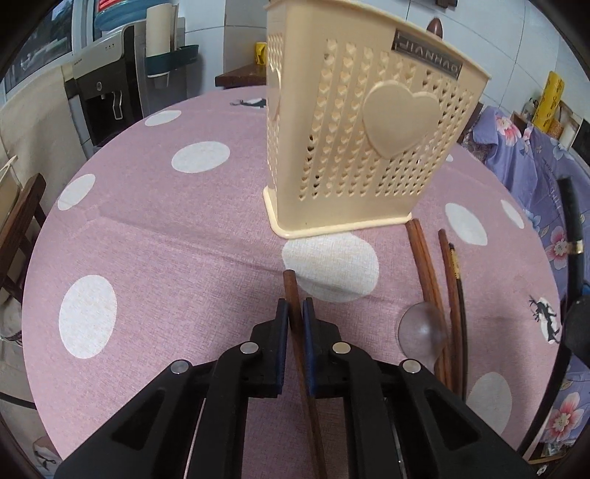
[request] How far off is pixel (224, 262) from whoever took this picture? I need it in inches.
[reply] Pixel (224, 262) sits about 5.9 in away.
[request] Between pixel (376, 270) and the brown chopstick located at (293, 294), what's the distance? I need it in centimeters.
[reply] Around 6.5 cm, point to point.
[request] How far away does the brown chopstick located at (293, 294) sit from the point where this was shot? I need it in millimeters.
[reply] 135 mm, roughly.
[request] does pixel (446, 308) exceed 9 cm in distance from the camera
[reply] Yes
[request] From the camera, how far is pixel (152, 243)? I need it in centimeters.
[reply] Close to 15.1 cm.
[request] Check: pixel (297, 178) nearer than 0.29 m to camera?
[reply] Yes
